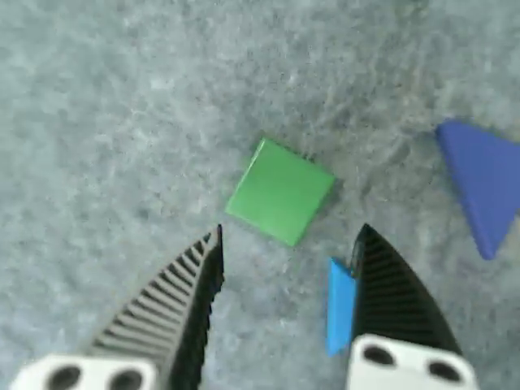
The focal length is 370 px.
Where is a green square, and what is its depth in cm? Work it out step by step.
Position in the image: (280, 191)
Opposite edges: (260, 230), (300, 156)
Span in pixels = √((300 − 260)² + (230 − 156)²) = 84 px
Actual span ≈ 3.3 cm
Depth = focal length × actual span ÷ span in pixels = 370 × 3.3 ÷ 84 = 14.5 cm
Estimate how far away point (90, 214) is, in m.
0.152
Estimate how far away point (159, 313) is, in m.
0.086
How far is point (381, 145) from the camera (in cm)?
14.4
